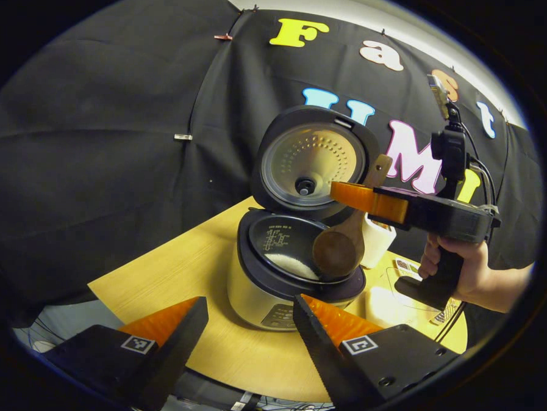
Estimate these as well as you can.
I want to know how far the point at (217, 212) is from the camera. In cm, please. A rough figure will do. Number only.
Answer:
102
What's the depth to the point at (127, 168)? In cm, please. A rough figure will do. Number only.
Answer:
60
If I'm looking through this camera, how far away is the point at (260, 185)? In cm, please. A rough figure will do. Number only.
Answer:
38
depth from camera for the point at (234, 272)
In cm, please. A rough figure will do. Number only.
Answer:
28
